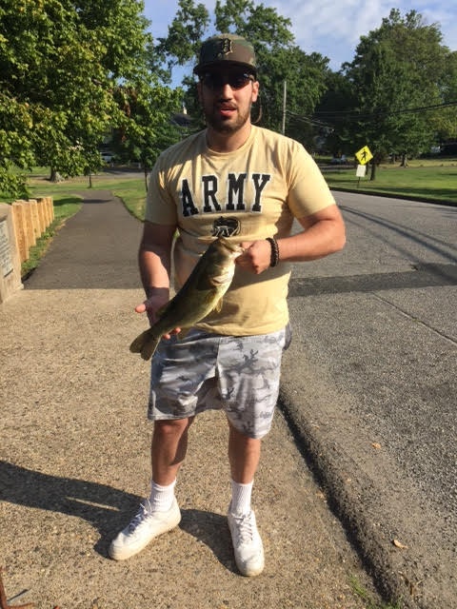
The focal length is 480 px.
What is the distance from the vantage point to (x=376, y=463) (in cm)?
321

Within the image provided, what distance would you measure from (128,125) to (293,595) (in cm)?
1540

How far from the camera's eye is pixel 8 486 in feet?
9.65

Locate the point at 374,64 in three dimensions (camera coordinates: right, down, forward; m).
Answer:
(13.85, -22.78, 45.22)

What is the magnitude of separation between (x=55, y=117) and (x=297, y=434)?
28.8 ft

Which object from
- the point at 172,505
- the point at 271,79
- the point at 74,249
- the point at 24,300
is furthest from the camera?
the point at 271,79

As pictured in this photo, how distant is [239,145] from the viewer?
84.4 inches

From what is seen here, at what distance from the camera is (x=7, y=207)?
7367 millimetres

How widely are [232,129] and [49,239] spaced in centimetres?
1208

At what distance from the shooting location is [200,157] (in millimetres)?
2168

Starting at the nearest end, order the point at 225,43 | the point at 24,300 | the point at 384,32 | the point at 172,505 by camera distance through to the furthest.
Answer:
the point at 225,43, the point at 172,505, the point at 24,300, the point at 384,32

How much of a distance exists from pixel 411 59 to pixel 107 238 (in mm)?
79460

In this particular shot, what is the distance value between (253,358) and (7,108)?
29.8ft

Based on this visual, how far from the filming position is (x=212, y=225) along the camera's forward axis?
214 cm

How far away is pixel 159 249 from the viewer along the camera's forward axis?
2391mm

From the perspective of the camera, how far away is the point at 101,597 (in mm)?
2193

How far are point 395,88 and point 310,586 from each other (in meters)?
49.1

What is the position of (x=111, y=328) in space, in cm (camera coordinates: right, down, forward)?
(-139, 29, 570)

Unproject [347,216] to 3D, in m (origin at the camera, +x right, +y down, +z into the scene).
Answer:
(3.92, -2.89, 15.66)

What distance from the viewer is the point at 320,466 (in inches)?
125

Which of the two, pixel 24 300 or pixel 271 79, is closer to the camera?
pixel 24 300

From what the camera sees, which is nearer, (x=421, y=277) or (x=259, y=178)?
(x=259, y=178)
